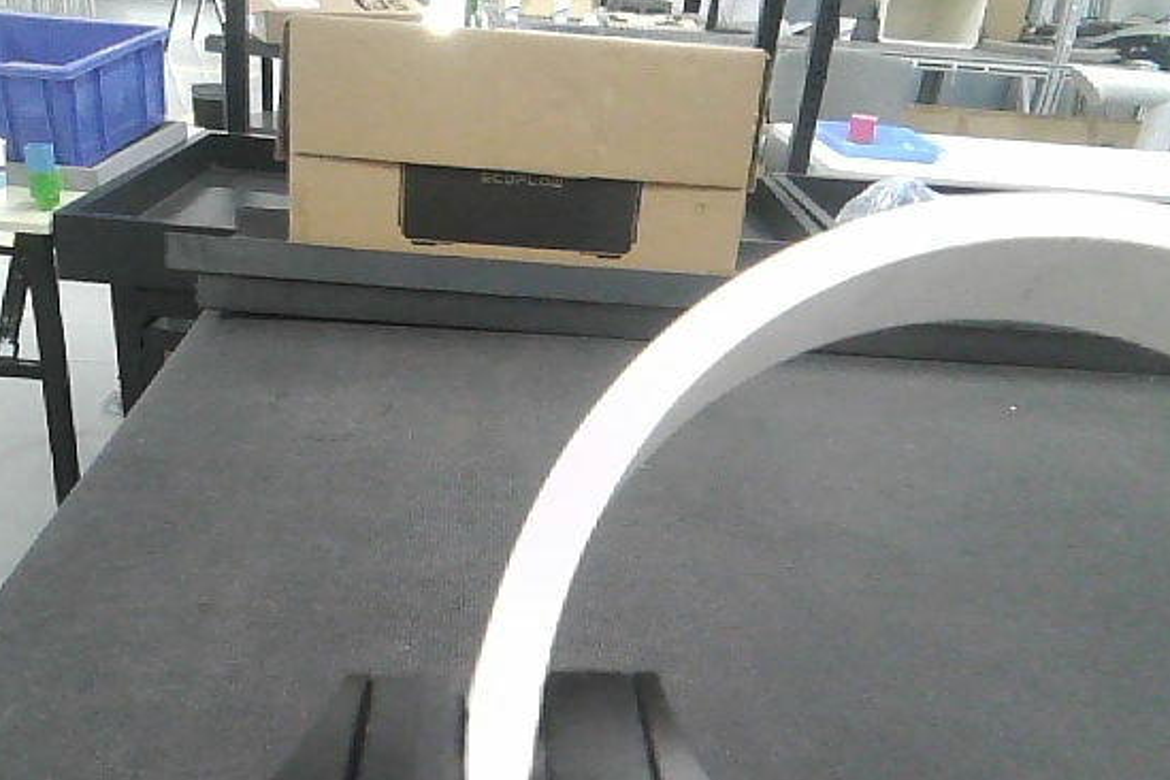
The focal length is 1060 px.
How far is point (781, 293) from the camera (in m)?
0.136
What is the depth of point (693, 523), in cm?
77.7
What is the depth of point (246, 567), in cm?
69.6
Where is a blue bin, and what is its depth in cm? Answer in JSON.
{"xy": [15, 73], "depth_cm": 157.0}
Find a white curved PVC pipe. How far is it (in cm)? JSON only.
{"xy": [678, 384], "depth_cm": 13.3}
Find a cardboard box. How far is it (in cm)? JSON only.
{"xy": [527, 141], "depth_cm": 104.5}
